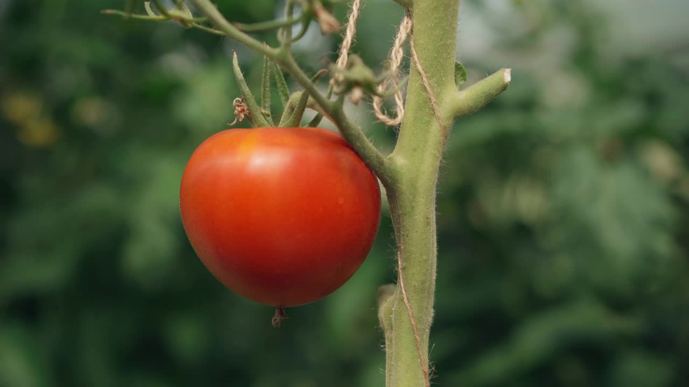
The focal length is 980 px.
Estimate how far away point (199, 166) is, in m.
0.37
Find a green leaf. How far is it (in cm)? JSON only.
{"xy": [248, 97], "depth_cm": 37.5}
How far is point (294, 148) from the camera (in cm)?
36.1
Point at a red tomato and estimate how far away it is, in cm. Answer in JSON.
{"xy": [279, 211], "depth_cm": 36.0}
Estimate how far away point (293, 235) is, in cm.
36.2
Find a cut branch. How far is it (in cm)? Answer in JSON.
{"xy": [481, 93], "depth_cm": 36.3}
